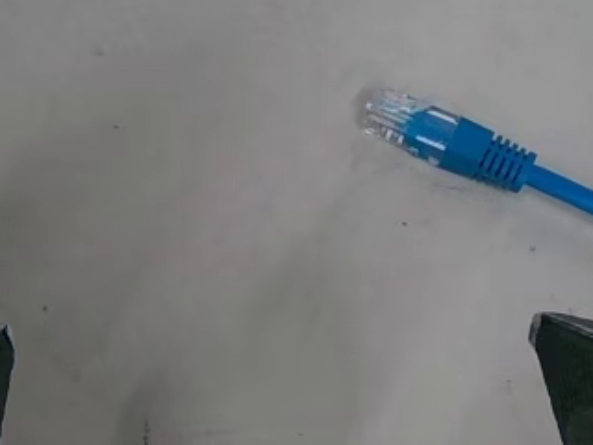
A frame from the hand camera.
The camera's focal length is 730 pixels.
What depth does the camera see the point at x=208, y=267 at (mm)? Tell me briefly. The point at x=208, y=267 is at a depth of 150 millimeters.
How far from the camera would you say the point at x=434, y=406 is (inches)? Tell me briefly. The distance between the lens and the point at x=434, y=406 is 5.6 inches.
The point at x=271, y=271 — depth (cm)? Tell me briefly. The camera sees the point at x=271, y=271 at a depth of 15.2 centimeters.
